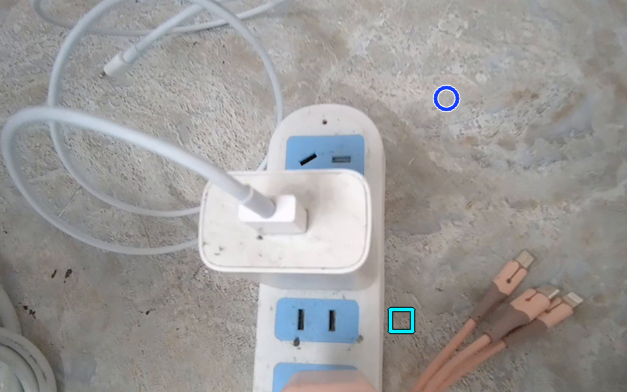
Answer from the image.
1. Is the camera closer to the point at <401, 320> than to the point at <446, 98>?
Yes.
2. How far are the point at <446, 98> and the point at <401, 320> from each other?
About 107 mm.
